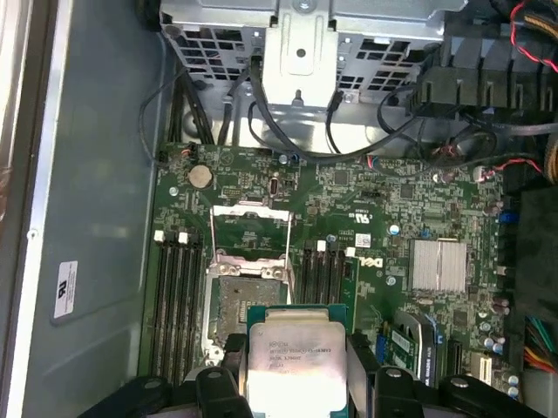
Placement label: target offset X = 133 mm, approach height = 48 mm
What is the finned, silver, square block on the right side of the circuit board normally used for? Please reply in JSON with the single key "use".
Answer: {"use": "drawing heat away from a chip"}
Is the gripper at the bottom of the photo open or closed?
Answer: The gripper is closed around the object held between its fingers.
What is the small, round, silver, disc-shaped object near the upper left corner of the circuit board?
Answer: It is a coin cell battery.
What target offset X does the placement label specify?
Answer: The placement label specifies a target offset X of 133 mm.
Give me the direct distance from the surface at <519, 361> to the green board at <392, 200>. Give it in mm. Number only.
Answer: 162
